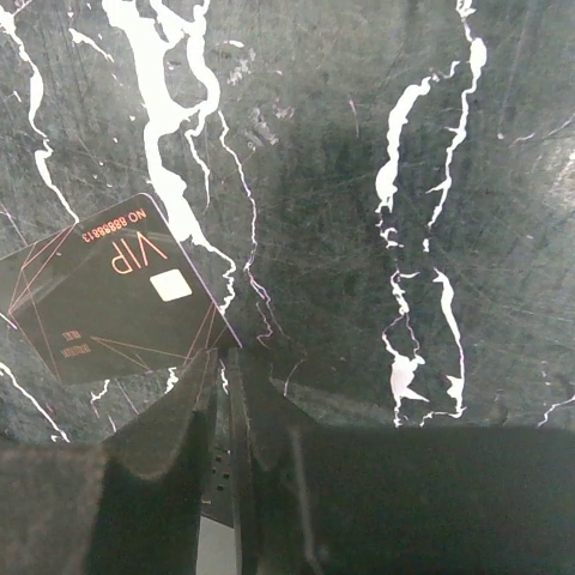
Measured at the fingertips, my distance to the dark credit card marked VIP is 43 millimetres.
